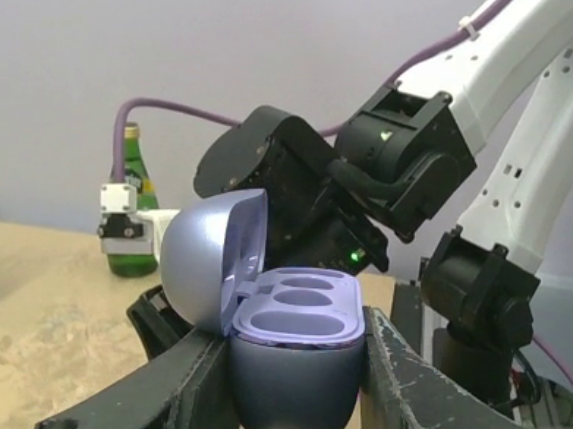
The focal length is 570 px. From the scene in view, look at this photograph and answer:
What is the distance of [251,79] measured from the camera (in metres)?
0.764

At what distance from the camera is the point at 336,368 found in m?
0.106

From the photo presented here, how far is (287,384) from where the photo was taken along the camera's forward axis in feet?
0.344

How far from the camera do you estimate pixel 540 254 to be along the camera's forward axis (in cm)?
44.6

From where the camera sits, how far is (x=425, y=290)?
479 mm

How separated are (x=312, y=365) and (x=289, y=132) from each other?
221 millimetres

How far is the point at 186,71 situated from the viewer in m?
0.782

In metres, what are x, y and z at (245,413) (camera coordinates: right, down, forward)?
(-0.008, 0.039, 0.110)

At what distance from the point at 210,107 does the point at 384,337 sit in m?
0.704

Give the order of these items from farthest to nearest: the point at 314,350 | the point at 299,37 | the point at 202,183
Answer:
the point at 299,37, the point at 202,183, the point at 314,350

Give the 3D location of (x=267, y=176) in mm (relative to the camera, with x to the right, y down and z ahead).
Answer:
(-9, -20, 302)

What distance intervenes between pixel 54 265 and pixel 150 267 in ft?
0.413

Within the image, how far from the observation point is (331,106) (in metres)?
0.747

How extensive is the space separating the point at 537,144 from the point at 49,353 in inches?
19.08

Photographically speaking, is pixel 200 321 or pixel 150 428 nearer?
pixel 150 428

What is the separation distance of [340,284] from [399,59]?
2.018 feet

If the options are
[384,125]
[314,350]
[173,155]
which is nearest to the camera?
[314,350]

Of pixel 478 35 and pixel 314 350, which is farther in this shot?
pixel 478 35

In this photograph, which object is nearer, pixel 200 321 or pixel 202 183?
pixel 200 321

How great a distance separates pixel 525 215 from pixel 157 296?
27.9cm

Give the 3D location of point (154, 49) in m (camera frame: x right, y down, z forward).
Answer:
(-0.175, -0.221, 0.784)

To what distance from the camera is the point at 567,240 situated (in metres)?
0.728

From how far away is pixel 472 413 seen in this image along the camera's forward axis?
0.081 meters
